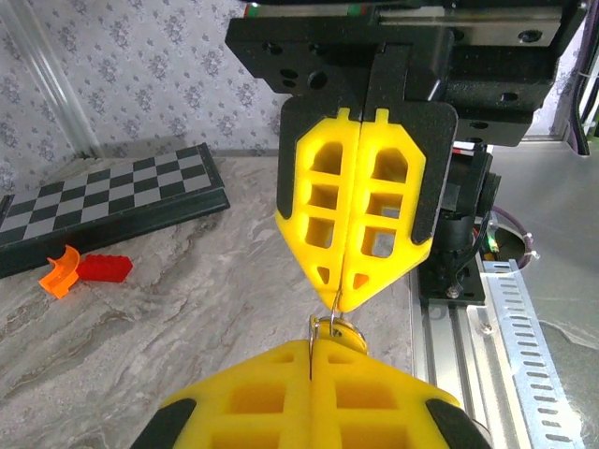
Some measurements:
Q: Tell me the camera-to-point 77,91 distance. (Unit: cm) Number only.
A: 79.6
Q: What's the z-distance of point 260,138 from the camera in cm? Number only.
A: 79.6
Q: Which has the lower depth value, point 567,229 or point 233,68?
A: point 567,229
